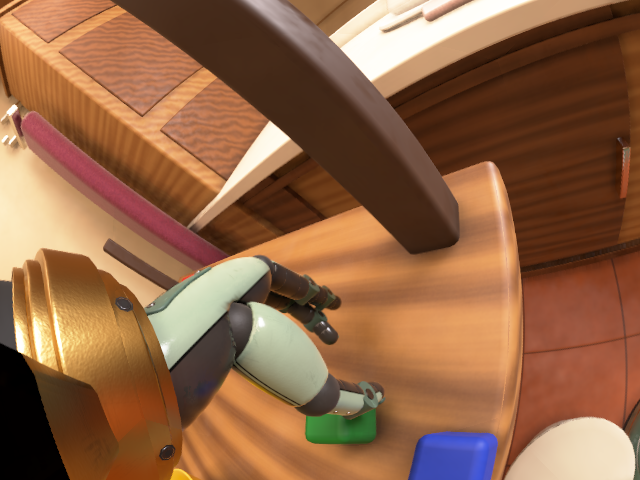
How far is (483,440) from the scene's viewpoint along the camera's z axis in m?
0.07

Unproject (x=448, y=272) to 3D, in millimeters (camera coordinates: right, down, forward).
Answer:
(86, 22, 161)

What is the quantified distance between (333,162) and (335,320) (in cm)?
13.2

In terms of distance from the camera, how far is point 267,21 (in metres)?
0.08

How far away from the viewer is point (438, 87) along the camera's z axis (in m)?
0.37

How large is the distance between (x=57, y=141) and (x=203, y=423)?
1065 mm

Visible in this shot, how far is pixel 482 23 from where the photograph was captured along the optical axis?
209mm

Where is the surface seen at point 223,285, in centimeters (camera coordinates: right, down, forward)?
(-3.1, 1.5, 7.9)

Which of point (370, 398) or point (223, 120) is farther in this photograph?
point (223, 120)

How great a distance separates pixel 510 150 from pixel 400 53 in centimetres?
30.2

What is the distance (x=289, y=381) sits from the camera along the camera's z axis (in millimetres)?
73

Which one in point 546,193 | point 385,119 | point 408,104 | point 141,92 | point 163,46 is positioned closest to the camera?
point 385,119

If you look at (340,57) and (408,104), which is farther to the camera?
(408,104)

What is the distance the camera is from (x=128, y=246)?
3.281 feet

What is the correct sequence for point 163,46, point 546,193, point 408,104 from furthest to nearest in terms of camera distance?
point 163,46 > point 546,193 > point 408,104

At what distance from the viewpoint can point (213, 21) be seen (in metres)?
0.08

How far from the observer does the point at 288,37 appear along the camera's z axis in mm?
88

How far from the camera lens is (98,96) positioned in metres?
0.55

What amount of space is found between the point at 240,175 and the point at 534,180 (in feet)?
2.43

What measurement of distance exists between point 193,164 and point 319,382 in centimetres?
85.9

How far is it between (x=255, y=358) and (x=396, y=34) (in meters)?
0.64

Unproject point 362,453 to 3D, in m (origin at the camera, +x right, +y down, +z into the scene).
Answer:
(0.026, 0.133, 0.125)

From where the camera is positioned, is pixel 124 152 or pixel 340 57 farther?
pixel 124 152
